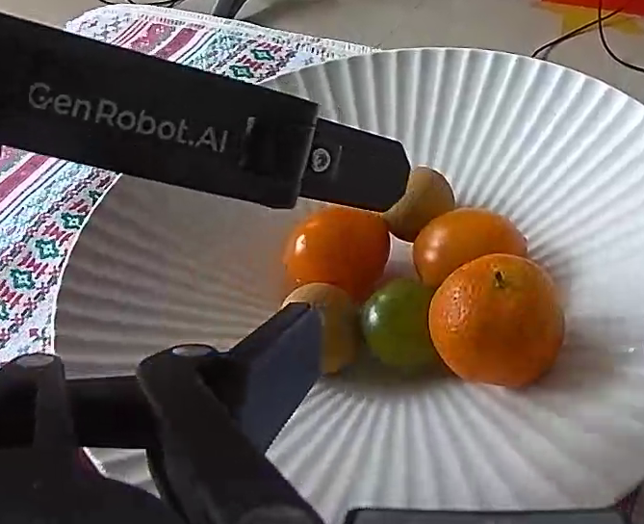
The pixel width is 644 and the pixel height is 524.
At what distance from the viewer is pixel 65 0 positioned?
1.323m

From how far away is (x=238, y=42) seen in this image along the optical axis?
1.288 feet

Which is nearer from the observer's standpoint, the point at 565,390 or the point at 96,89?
the point at 96,89

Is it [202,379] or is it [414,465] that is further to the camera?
[414,465]

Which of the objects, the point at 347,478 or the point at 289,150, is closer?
the point at 289,150

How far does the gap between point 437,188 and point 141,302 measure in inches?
4.18

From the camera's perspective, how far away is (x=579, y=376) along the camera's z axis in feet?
0.606

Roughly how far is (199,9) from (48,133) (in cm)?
115.2

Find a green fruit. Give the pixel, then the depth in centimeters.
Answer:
(399, 321), 20.8 centimeters

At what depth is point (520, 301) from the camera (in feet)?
0.593

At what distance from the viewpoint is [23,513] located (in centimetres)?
6.2

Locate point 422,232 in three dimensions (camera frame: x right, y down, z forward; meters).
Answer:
(0.032, -0.009, 0.229)

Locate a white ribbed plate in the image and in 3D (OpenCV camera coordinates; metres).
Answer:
(569, 128), at (0.088, -0.047, 0.242)

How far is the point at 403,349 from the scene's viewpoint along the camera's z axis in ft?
0.680

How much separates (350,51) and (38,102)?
286 mm

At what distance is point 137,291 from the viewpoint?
23.5 cm

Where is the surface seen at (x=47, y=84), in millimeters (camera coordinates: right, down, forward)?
(-43, -25, 103)

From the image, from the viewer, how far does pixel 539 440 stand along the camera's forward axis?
0.565ft

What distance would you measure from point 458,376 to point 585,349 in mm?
36
